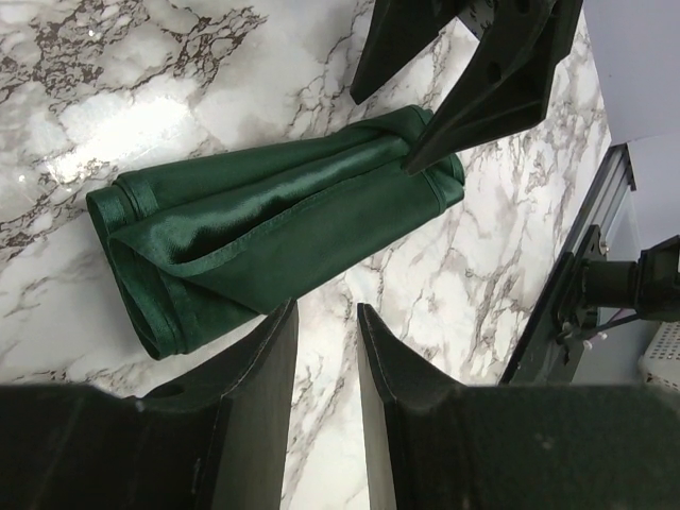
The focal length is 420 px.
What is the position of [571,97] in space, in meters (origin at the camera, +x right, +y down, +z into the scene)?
(0.310, -0.221, 0.559)

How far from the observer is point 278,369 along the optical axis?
105mm

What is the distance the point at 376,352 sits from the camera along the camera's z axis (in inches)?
3.80

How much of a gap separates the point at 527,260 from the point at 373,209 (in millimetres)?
272

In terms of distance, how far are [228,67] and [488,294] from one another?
30.5 centimetres

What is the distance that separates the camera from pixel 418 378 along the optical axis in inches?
3.15

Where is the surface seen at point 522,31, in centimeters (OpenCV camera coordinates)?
(6.9, -8.9, 15.9)

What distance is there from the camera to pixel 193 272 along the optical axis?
164 millimetres

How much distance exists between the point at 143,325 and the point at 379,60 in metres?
0.191

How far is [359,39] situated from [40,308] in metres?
0.248

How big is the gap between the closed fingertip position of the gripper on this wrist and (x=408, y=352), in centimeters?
5.6

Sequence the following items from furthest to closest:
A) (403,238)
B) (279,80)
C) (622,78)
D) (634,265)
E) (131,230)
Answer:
(622,78), (634,265), (403,238), (279,80), (131,230)

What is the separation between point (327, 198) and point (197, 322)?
0.331ft

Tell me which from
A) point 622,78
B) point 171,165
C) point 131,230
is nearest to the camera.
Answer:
point 131,230

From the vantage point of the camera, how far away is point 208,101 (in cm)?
21.1

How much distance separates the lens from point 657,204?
735 mm

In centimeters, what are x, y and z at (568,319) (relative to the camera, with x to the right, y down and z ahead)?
(28.9, 7.6, 52.8)

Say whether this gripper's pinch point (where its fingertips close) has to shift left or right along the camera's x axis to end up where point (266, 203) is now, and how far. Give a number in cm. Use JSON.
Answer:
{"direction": "left", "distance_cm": 3.1}

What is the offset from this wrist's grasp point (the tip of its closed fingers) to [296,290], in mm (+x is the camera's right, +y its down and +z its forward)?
(-18, -2, 76)

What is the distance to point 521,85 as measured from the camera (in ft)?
0.687

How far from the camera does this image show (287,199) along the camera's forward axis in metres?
0.213

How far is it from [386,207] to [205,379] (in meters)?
0.213

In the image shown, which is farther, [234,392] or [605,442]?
[234,392]

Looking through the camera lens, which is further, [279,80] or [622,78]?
[622,78]

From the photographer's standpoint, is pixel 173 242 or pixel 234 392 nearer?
pixel 234 392

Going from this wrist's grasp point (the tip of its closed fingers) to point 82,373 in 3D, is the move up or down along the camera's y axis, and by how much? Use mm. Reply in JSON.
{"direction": "down", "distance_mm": 29}

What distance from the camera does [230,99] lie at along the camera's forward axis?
0.219m
